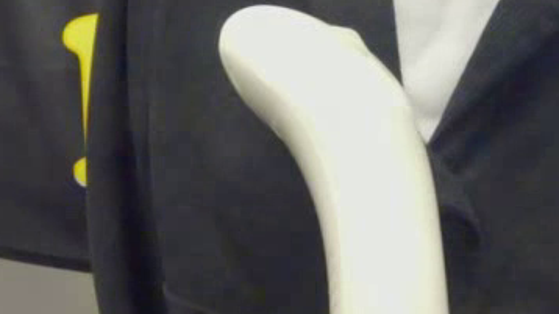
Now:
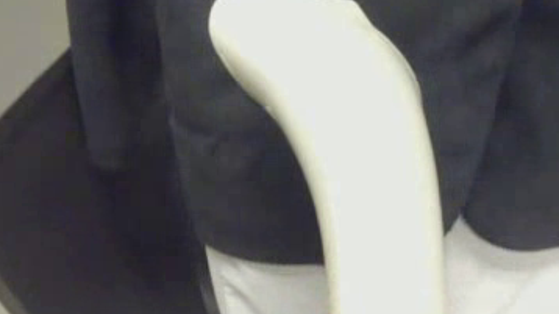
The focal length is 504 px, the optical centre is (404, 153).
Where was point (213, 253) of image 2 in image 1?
out of view
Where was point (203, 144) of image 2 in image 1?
out of view
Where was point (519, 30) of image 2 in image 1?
out of view
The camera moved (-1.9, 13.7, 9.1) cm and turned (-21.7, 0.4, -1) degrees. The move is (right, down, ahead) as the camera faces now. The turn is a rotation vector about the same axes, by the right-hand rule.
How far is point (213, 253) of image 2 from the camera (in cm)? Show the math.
In image 1: out of view, so can't triangulate
Depth by eye ≈ 29.9 cm
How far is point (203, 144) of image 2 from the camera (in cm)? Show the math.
In image 1: out of view, so can't triangulate
Depth by eye ≈ 25.8 cm
